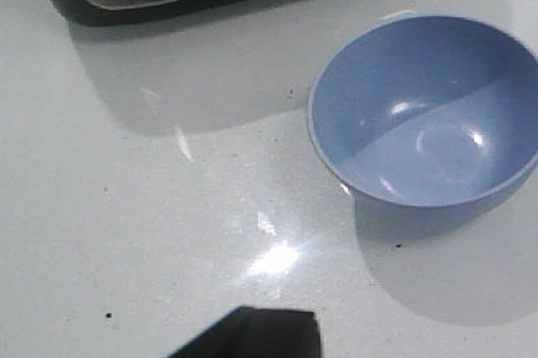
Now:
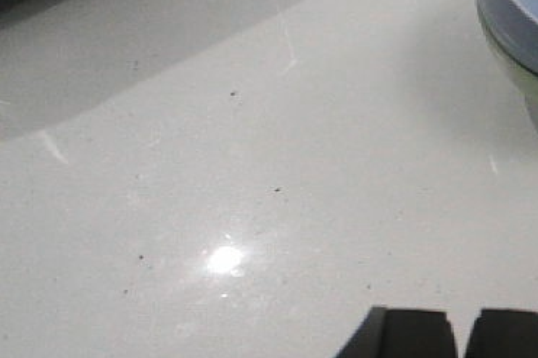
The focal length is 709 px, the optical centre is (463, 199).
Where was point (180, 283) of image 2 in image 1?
hidden
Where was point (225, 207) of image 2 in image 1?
[346, 252]
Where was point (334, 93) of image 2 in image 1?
[469, 163]
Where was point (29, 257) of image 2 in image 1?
[155, 256]
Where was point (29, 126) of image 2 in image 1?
[181, 129]
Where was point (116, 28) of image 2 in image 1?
[278, 54]
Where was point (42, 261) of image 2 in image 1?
[166, 263]
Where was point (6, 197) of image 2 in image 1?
[146, 193]
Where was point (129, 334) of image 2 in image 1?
hidden
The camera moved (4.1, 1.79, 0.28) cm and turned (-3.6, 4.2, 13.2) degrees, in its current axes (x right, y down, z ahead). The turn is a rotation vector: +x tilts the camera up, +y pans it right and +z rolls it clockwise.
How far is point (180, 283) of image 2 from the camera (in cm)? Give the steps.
Same point in image 1: hidden, so can't triangulate
Depth ~ 36.8 cm
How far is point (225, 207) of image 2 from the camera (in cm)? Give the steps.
Same point in image 1: (346, 252)
Lens distortion: small
Without the rotation = (346, 252) rotated by (3.6, -4.2, -13.2) degrees = (303, 240)
Disparity in x = 303 - 225 = 78 px
Pixels from centre = 303 - 463 = -160 px
Depth = (focal length * move right - pixels from centre * move ahead) / disparity = (709 * 4.1 - (-160) * 0.28) / 78 = (2906.9 - (-44.8)) / 78 = 2951.7 / 78 = 37.8 cm
